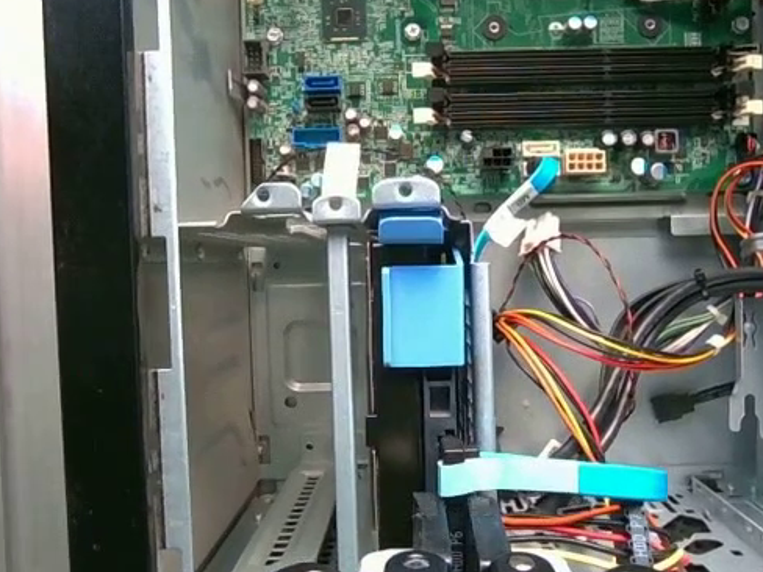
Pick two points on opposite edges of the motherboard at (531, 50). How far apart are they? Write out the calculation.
Real span ~ 23.6 cm
Edges: (244, 50), (752, 50)
Span in pixels = 752 - 244 = 508 px
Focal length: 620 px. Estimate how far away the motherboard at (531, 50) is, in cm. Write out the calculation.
Distance = focal length * real span / span in pixels = 620 * 23.6 / 508 = 28.8 cm
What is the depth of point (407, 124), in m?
0.294
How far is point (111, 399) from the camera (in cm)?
14.2
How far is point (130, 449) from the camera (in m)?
0.142
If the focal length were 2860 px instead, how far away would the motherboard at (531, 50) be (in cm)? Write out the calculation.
Distance = focal length * real span / span in pixels = 2860 * 23.6 / 508 = 132.9 cm
